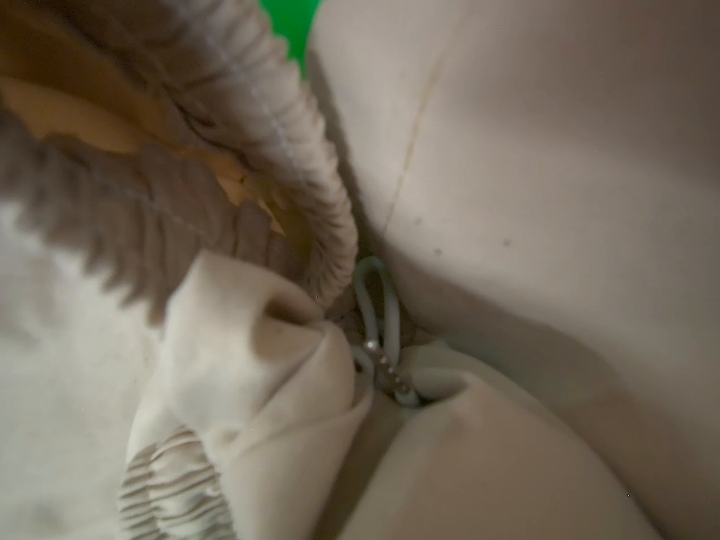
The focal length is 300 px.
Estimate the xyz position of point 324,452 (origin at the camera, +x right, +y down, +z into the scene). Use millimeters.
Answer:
(-9, 40, 71)

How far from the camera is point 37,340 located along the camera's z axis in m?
0.07

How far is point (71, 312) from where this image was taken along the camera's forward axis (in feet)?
0.23

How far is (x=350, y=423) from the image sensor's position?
75 mm

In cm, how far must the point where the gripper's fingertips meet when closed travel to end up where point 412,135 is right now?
8.4

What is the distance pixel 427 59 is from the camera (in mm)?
54

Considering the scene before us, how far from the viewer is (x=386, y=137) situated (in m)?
0.06

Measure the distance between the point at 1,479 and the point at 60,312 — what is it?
0.212ft

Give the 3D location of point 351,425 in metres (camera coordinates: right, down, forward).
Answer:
(-0.002, 0.036, 0.075)

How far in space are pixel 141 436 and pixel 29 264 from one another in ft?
0.16

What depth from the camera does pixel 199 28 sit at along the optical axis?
2.01 inches

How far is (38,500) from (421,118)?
15.4 cm

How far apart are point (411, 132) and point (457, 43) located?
0.01 m

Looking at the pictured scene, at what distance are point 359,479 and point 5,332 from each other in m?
0.09

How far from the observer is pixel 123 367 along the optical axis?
8.3cm

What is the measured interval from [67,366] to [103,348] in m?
0.01

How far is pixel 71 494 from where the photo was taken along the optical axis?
0.10 m

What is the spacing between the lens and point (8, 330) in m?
0.07

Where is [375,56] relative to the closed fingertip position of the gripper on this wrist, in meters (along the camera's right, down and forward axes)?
(0.007, -0.088, -0.038)

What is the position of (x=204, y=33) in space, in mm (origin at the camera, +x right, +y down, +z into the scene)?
(-28, -39, 52)
